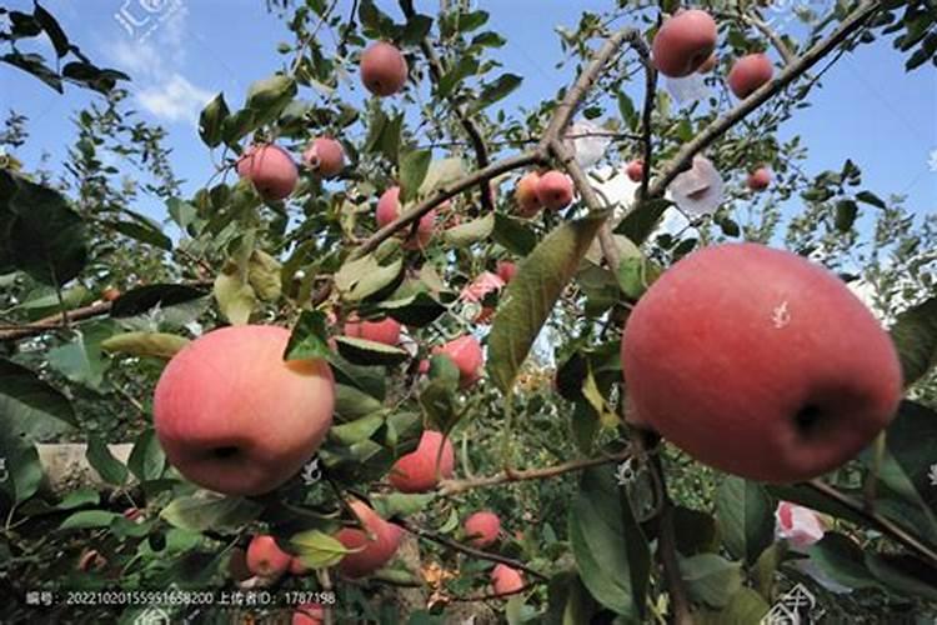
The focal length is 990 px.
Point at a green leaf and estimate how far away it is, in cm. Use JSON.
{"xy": [536, 295], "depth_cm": 38.5}
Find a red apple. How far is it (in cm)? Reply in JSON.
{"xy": [758, 364], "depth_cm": 34.6}
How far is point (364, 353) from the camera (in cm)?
47.5
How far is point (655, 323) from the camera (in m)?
0.360
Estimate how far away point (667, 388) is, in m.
0.353
